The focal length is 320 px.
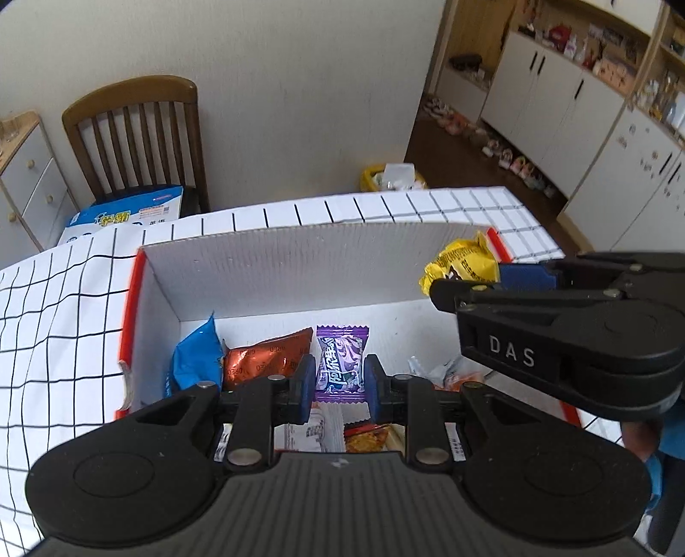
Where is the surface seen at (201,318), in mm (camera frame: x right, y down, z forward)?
(-124, 30, 273)

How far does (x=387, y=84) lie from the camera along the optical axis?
92.0 cm

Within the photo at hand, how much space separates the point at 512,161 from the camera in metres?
1.933

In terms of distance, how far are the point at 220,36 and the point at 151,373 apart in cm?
86.8

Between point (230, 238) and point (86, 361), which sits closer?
point (230, 238)

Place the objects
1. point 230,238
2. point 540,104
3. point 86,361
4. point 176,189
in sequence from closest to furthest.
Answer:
point 230,238, point 86,361, point 176,189, point 540,104

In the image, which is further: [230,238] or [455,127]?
[455,127]

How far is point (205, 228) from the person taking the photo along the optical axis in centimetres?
34.3

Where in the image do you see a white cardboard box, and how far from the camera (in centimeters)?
(274, 274), 24.4 centimeters

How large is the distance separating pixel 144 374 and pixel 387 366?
19.7 centimetres

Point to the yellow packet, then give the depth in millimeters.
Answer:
(464, 263), 162 millimeters

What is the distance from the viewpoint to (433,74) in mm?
2321

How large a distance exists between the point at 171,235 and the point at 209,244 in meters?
0.168

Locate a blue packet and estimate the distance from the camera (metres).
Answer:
(195, 357), 0.202 metres

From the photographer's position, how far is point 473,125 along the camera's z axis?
210.6cm

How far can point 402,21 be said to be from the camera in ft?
2.386

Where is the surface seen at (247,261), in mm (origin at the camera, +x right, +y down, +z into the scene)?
(-66, -18, 227)

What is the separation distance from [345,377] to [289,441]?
0.050 meters

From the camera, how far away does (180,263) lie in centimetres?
21.3

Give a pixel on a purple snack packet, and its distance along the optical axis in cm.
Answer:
[341,357], 14.8 cm

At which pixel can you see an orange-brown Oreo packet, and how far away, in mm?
[265, 357], 228 mm

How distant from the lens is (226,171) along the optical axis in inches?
39.11
